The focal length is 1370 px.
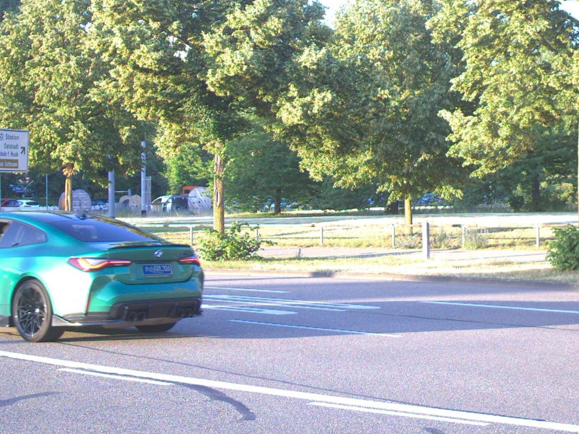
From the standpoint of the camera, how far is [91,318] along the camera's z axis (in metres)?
14.1

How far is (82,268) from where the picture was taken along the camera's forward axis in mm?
14245

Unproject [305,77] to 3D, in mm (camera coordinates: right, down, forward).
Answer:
(389, -3277, 32353)

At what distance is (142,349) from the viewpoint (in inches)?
555

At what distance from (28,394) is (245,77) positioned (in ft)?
71.5

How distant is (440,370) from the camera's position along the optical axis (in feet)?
40.8

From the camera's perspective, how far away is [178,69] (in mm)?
31894

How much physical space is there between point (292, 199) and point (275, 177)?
2.16m

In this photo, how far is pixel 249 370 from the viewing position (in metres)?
12.3

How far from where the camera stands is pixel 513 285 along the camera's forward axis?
2524 centimetres

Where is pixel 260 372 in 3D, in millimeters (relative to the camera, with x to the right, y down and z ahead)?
(-253, 1366, 12105)

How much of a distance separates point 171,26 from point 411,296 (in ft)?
39.5

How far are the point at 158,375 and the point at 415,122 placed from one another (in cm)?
2872

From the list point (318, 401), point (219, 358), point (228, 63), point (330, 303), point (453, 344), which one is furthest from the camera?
point (228, 63)

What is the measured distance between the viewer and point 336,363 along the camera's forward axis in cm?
1284

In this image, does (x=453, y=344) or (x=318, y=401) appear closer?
(x=318, y=401)

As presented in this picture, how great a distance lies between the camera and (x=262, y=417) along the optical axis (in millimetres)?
9668

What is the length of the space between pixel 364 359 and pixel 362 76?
2050 cm

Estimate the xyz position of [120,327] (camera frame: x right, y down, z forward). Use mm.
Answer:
(-1709, 1108, 13842)

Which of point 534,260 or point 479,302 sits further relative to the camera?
point 534,260

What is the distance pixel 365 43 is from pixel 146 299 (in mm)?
26312

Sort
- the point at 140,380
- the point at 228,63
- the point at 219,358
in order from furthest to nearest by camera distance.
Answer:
the point at 228,63 → the point at 219,358 → the point at 140,380

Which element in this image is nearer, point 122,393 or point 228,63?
point 122,393
